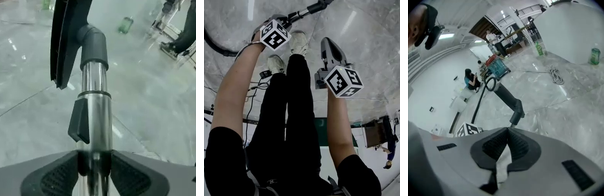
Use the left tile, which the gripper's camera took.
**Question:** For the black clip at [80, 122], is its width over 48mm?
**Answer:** No

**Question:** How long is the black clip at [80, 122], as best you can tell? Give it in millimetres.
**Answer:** 44mm

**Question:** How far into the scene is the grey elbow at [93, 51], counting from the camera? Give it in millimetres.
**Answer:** 112mm

